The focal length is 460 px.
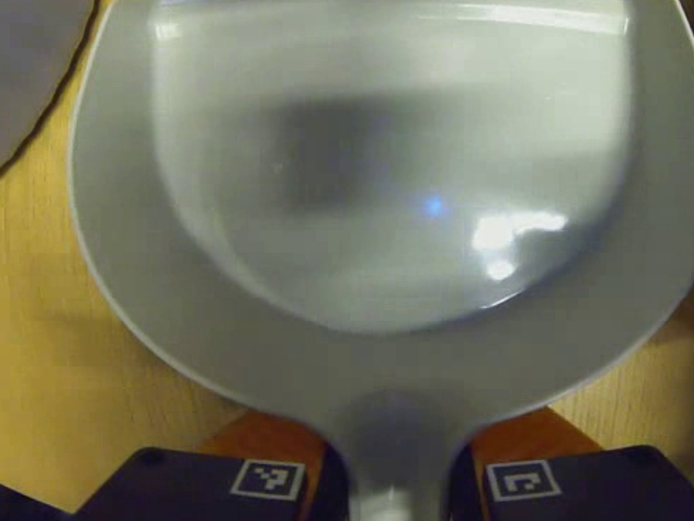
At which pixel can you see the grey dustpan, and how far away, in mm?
[396, 154], 124 mm

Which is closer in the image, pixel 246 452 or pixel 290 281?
pixel 246 452

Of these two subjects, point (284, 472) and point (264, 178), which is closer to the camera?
point (284, 472)

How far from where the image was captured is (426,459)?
9.8cm

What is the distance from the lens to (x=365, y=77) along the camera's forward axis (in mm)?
120

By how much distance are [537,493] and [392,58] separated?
0.128m

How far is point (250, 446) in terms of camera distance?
0.326 ft

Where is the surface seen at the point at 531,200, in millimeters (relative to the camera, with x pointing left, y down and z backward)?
(-53, -19, -123)

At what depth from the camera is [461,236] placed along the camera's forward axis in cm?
12.7

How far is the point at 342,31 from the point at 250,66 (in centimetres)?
3.0

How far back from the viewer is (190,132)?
0.423 ft

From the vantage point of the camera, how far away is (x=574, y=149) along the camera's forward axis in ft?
0.388

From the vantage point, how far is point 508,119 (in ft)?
0.389

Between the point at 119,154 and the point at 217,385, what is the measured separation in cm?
8.1

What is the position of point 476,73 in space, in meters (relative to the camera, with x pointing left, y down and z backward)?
(-0.037, -0.061, -0.116)

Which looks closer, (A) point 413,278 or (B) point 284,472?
(B) point 284,472

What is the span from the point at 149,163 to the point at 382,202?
0.073 meters

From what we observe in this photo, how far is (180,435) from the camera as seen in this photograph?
152mm
